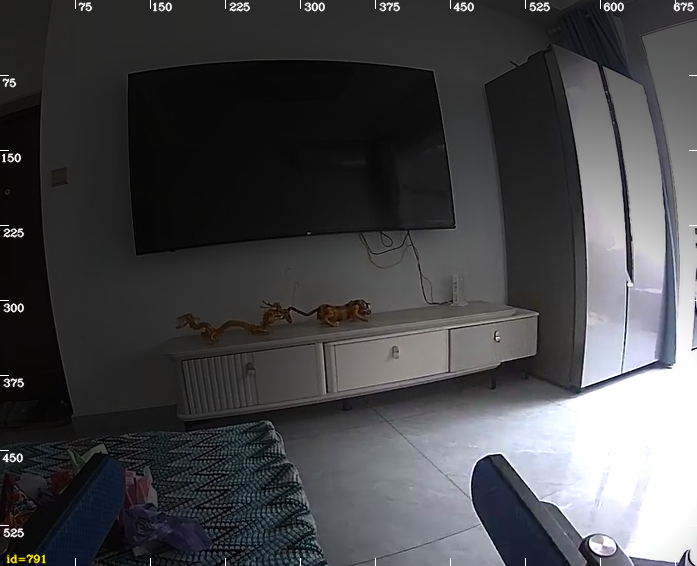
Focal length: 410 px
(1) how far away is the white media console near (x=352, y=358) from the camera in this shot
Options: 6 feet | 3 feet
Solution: 6 feet
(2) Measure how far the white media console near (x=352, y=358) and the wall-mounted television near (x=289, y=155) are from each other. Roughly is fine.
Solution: 3 feet.
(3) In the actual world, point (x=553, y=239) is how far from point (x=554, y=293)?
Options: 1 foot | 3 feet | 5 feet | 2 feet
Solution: 1 foot
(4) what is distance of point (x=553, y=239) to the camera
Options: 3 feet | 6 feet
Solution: 6 feet
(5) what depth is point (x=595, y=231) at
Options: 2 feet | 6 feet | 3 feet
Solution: 6 feet
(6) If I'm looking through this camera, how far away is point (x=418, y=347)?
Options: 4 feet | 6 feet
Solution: 6 feet
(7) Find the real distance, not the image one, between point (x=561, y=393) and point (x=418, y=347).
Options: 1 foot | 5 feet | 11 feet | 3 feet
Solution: 3 feet
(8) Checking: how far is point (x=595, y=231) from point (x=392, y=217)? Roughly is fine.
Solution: 3 feet.
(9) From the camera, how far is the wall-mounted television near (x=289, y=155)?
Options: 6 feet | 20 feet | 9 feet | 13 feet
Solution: 6 feet
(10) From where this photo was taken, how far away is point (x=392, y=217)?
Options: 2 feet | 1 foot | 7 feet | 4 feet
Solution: 7 feet
